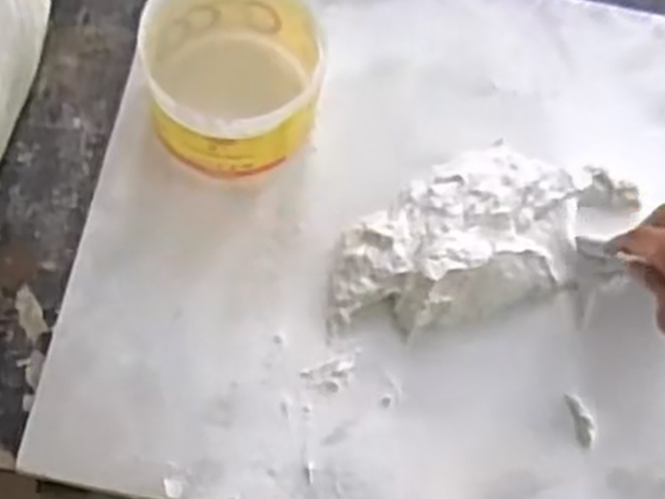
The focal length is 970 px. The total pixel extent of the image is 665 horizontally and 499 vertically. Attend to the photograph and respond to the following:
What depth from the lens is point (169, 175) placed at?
2.112ft

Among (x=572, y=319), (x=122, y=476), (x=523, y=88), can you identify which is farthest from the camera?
(x=523, y=88)

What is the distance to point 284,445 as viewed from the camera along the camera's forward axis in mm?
586

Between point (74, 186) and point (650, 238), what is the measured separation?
14.46 inches

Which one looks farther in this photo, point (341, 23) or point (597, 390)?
point (341, 23)

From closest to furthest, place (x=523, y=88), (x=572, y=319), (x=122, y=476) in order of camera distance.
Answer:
1. (x=122, y=476)
2. (x=572, y=319)
3. (x=523, y=88)

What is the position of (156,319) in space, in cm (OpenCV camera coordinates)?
(-11.2, 4.5, 60.9)

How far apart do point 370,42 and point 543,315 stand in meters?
0.224

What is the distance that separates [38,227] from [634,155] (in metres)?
0.413

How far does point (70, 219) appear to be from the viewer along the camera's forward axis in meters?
0.639

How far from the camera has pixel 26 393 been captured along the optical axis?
59.4cm

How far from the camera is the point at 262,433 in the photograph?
58.7 centimetres

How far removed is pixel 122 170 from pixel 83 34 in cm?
11.6

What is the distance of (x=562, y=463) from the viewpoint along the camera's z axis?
60.5 cm

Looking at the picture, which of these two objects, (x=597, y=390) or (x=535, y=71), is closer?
(x=597, y=390)

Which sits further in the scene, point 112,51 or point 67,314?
point 112,51

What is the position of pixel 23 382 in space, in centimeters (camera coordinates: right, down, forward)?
(-19.5, 8.4, 59.7)

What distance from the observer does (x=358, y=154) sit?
663 millimetres

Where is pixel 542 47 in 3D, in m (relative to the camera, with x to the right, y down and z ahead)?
(0.149, -0.143, 0.709)

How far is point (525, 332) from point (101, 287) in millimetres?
275

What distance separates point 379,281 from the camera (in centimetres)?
61.2

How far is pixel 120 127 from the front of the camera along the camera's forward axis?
2.142ft

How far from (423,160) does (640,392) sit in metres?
0.207
